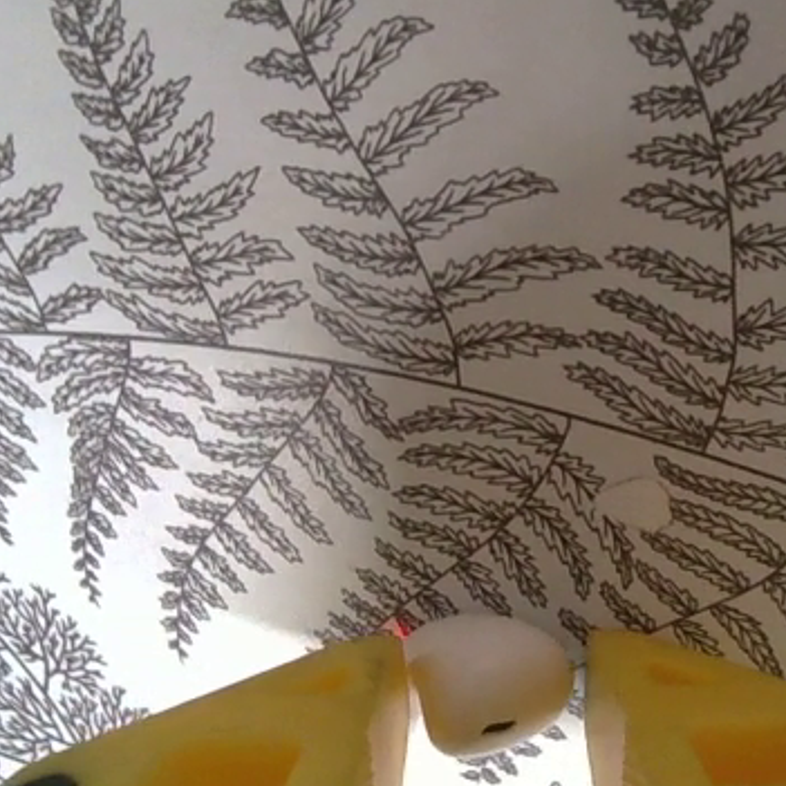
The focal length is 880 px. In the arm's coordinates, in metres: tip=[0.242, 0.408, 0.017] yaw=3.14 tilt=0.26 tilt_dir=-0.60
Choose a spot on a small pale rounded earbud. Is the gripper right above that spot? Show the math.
Small pale rounded earbud: pixel (484, 681)
Spot straight below the gripper: (496, 672)
Offset right in the picture ≈ -0.001 m
Offset up in the picture ≈ -0.001 m
Picture right, in the arm's axes = (cos(yaw), sin(yaw)) = (cos(3.14), sin(3.14)) = (-1.000, 0.002)
Picture up, in the arm's axes = (-sin(yaw), cos(yaw)) = (-0.002, -1.000)
Move = offset right · picture right + offset up · picture up = -0.001 · (-1.000, 0.002) + (-0.001) · (-0.002, -1.000) = (0.001, 0.001) m
Target = tip + move = (0.242, 0.408) + (0.001, 0.001) = (0.243, 0.409) m
Distance to move = √(0.001² + 0.001²) = 0.001 m
Lined up (within 0.02 m)? 0.001 < 0.02, so yes
